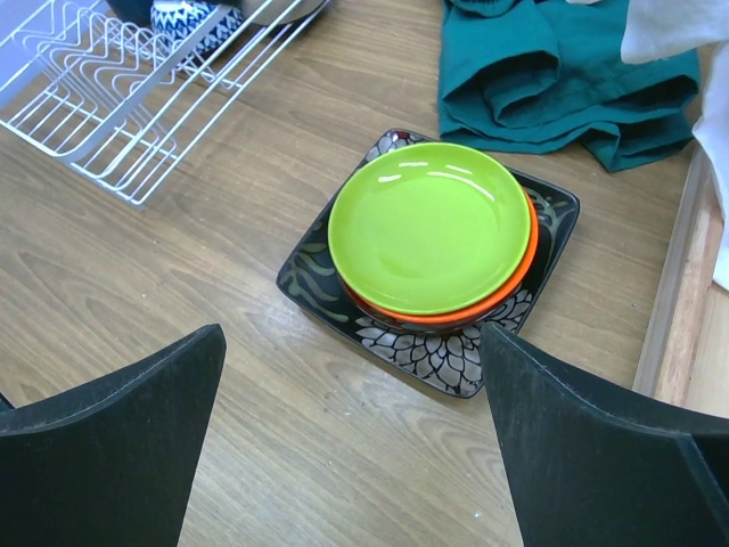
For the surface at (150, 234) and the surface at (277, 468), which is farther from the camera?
the surface at (150, 234)
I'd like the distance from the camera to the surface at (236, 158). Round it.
48 cm
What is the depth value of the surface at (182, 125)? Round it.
52 cm
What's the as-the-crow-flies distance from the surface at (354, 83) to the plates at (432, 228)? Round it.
24 cm
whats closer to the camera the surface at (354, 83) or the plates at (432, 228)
the plates at (432, 228)
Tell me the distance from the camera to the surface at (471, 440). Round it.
32 cm
